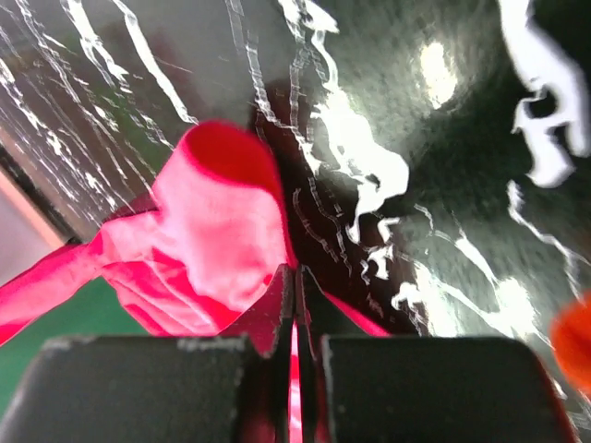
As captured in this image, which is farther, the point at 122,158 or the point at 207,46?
the point at 122,158

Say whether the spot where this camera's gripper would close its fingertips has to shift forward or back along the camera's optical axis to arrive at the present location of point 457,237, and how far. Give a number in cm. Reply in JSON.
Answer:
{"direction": "back", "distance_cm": 3.2}

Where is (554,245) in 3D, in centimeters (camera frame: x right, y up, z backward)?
(7.0, -0.5, -9.8)

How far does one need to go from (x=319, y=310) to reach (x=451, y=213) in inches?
2.08

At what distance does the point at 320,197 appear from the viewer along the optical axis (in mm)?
148

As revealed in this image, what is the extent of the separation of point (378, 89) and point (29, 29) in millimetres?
242

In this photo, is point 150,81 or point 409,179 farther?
point 150,81

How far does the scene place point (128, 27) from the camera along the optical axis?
0.158 meters

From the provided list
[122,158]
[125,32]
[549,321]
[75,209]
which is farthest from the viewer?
[75,209]

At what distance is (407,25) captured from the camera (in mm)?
87

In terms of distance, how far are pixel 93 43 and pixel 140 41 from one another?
4.6cm

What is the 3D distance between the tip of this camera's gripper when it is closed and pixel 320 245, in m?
0.025

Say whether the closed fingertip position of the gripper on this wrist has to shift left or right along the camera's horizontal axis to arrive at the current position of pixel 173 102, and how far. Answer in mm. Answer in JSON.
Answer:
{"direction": "left", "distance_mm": 59}

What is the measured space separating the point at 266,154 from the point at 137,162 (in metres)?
0.137

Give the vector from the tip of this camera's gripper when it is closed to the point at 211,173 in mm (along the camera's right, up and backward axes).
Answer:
(-36, 42, -9)

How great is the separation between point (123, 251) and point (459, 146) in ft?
1.182

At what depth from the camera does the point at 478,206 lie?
0.346 feet

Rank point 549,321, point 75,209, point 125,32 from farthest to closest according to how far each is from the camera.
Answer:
point 75,209 → point 125,32 → point 549,321

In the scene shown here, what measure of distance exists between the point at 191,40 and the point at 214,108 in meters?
0.028

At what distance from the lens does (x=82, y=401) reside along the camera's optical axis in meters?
0.031

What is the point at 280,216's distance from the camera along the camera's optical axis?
0.511ft

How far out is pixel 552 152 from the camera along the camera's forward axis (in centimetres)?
8.4

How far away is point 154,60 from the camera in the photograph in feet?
0.529

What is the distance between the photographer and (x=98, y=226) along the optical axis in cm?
45.5

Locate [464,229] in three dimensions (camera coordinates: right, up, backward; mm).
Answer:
(52, -1, -113)

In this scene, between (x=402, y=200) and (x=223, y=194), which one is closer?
(x=402, y=200)

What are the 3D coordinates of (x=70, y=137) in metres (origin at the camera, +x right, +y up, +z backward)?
(-0.194, 0.075, -0.303)
